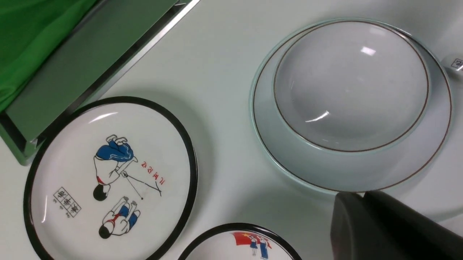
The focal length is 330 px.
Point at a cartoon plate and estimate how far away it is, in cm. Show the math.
Location: (110, 193)
Edge pixels: (27, 178), (197, 178)
Size in the image = 197 - 27 = 170 px
True size ≈ 18.6 cm
Depth = focal length * true size / size in the image = 330 * 18.6 / 170 = 36.1 cm
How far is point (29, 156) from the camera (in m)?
0.384
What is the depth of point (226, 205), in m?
0.326
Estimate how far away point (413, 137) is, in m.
0.304
